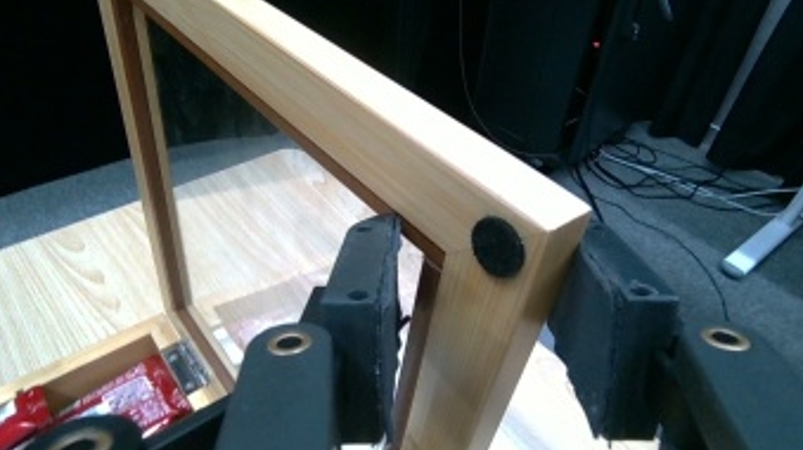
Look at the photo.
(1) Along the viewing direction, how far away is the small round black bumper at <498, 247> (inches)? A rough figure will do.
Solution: I'd say 3 in.
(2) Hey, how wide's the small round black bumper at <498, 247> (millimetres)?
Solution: About 10 mm, judging by the image.
